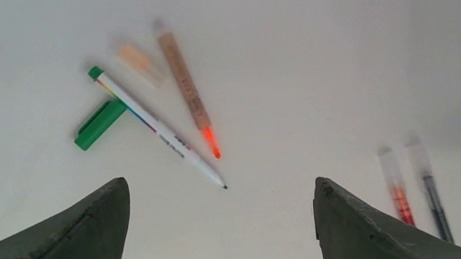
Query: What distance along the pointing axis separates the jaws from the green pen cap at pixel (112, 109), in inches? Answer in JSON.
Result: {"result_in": 4.5}
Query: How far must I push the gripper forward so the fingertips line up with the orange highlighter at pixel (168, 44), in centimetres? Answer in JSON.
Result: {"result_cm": 16.3}
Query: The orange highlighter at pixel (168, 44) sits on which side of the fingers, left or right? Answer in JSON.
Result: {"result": "left"}
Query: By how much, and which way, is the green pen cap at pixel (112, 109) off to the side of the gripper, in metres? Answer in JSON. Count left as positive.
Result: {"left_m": 0.079}
